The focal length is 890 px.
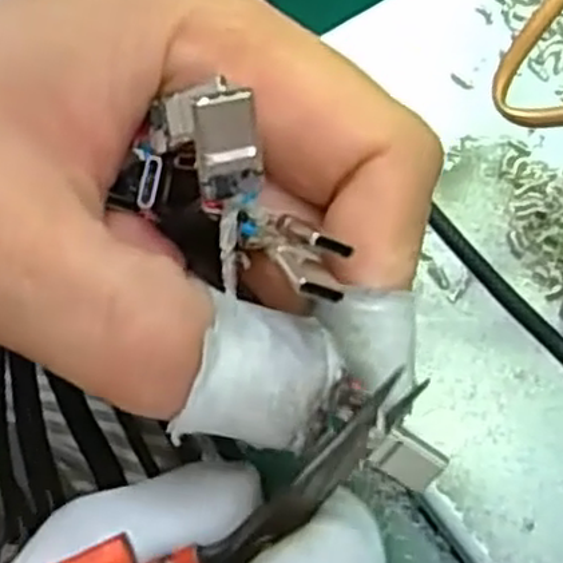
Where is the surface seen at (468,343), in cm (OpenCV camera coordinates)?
(4.8, 1.6, 22.3)

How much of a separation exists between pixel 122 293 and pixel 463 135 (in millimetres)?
157

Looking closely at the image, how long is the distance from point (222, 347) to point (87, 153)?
3.8cm

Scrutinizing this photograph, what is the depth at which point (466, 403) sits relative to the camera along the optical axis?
0.216 meters

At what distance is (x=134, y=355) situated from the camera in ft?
0.390

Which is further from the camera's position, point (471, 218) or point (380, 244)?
point (471, 218)

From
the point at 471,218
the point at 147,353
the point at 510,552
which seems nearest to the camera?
the point at 147,353

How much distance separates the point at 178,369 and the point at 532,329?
0.423ft

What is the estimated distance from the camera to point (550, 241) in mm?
230

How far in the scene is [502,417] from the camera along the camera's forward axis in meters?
0.213

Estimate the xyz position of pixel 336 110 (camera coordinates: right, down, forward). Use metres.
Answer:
(0.008, -0.026, 0.136)

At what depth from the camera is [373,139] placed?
136mm

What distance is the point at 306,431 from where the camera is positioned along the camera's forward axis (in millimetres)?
128

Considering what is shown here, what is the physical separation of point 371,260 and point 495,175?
4.80 inches

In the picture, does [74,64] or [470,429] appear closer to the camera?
[74,64]

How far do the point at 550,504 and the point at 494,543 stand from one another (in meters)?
0.016

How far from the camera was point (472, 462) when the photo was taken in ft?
0.683

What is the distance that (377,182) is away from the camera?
0.135 metres

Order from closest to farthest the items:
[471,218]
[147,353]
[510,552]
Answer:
[147,353] → [510,552] → [471,218]

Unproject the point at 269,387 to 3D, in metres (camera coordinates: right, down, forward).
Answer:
(-0.002, 0.015, 0.123)

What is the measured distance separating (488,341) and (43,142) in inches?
5.12

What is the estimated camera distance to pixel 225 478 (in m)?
0.146

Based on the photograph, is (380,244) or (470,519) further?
(470,519)
